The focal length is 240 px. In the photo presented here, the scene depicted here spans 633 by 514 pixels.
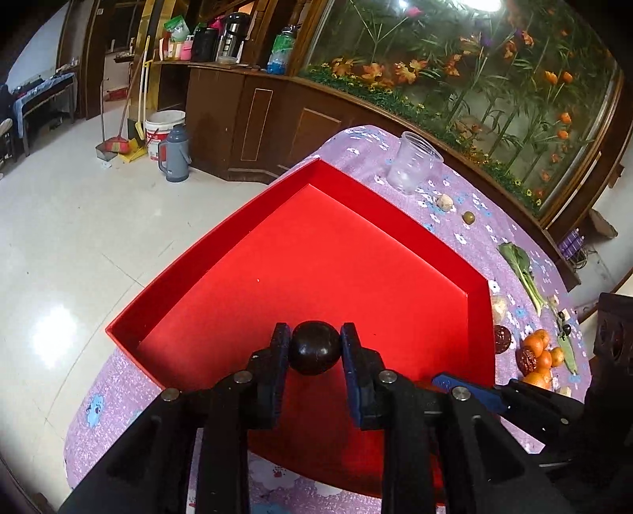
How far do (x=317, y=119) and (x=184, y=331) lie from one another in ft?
4.438

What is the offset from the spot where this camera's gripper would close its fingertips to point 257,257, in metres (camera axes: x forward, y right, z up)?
(0.040, -0.042, 0.042)

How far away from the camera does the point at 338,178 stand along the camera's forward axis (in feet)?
0.778

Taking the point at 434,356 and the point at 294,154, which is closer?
the point at 434,356

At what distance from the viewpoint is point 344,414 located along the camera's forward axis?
0.412 feet

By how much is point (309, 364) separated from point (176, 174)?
1575 mm

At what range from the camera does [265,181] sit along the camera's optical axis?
1.528 meters

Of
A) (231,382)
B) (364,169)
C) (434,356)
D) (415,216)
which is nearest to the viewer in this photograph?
(231,382)

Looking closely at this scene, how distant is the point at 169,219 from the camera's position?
111.9 centimetres

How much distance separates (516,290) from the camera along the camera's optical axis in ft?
1.034

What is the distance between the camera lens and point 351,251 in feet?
0.704

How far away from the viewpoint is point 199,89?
1025 millimetres

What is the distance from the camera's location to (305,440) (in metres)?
0.109

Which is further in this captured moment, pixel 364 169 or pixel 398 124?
pixel 398 124

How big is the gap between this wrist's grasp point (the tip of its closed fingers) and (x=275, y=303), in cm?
3.7

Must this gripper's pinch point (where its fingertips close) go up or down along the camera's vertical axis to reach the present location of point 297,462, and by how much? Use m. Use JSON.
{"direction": "down", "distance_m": 0.070}

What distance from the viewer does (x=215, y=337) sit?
0.126m

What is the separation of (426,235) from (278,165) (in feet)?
4.614

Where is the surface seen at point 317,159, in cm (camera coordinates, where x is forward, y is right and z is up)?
(22.9, 0.2, 10.8)

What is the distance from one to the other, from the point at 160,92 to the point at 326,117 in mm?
1289

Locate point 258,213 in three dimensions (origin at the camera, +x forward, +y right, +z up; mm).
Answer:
(176, -43, 40)

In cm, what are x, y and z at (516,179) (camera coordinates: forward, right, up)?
(103.8, 122.5, 53.5)

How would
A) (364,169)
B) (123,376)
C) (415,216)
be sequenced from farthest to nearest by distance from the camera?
(364,169)
(415,216)
(123,376)

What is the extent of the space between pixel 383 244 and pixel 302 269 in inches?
3.99

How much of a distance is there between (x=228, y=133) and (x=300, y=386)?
146.6 centimetres

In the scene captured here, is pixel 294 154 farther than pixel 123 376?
Yes

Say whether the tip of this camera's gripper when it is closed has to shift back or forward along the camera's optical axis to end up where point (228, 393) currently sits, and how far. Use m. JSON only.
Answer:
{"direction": "back", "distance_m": 0.063}
